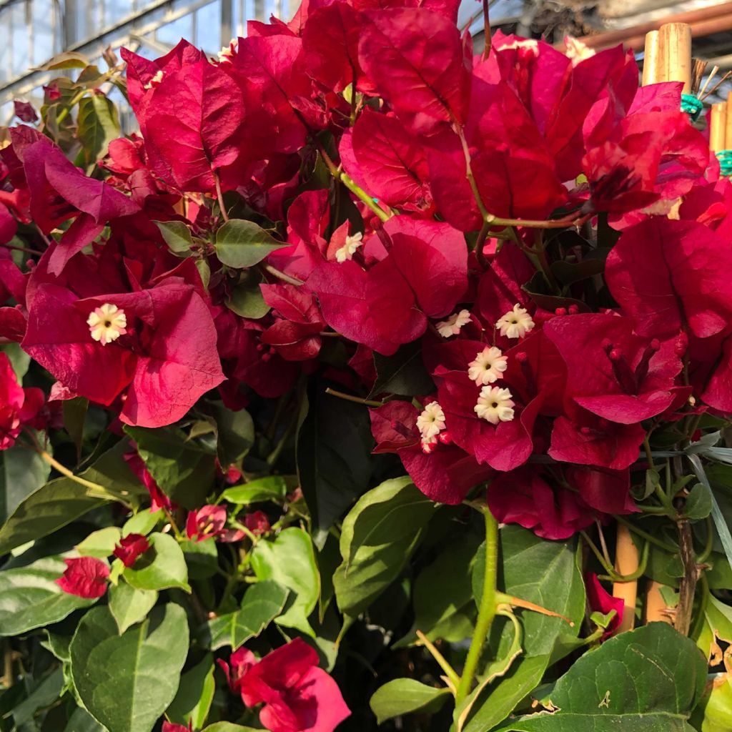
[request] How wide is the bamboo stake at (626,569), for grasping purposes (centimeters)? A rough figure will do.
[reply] Close to 1 cm.
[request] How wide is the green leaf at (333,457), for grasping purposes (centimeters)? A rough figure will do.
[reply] Close to 4 cm.
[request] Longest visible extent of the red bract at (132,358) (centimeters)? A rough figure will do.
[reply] Somewhere around 9 cm.
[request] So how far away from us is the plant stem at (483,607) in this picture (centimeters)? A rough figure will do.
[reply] The depth is 51 cm.
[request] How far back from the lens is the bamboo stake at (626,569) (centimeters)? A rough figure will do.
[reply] I'd estimate 50 cm.
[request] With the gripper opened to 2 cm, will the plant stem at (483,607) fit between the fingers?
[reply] Yes.
